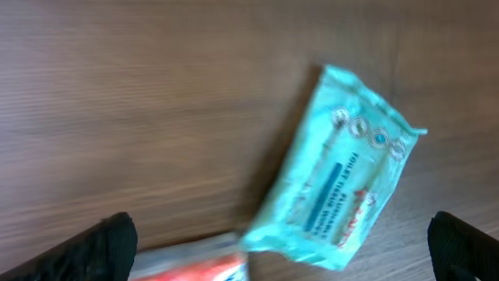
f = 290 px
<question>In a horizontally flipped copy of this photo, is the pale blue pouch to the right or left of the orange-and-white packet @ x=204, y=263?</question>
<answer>left</answer>
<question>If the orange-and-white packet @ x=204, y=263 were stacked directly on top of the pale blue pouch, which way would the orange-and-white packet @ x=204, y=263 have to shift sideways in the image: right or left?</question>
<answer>right</answer>
